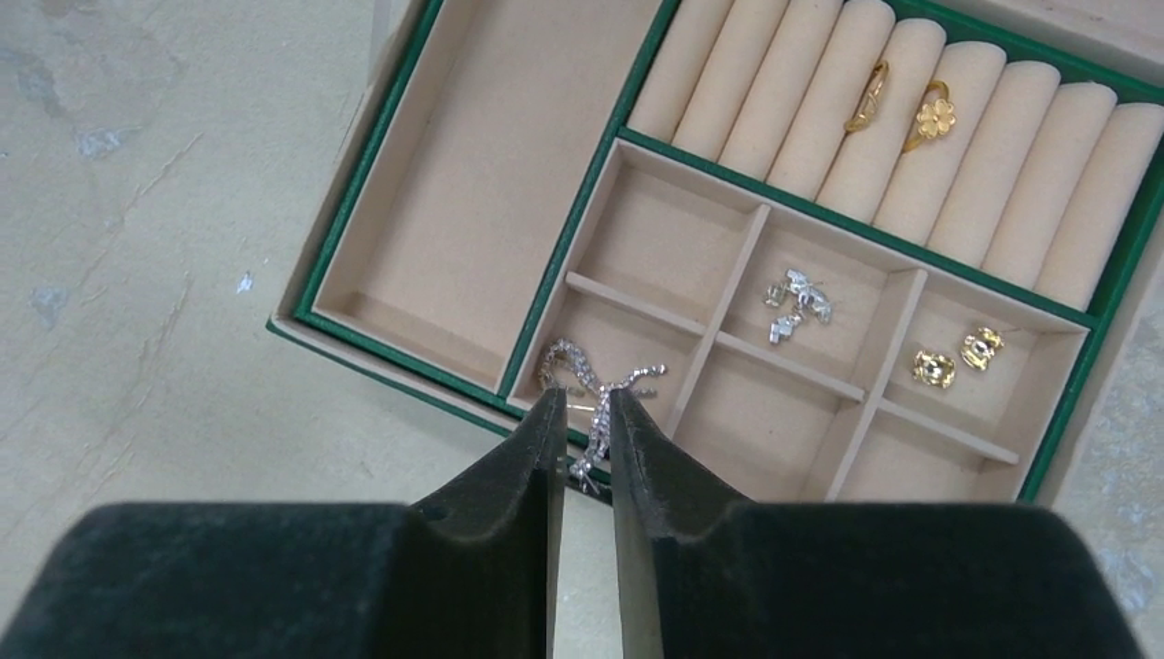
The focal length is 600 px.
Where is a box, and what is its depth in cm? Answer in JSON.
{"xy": [523, 227], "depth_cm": 19.0}
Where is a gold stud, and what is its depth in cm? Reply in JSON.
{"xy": [931, 363], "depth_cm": 17.8}
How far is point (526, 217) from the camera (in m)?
0.190
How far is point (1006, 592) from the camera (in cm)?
3.1
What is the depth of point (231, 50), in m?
0.241
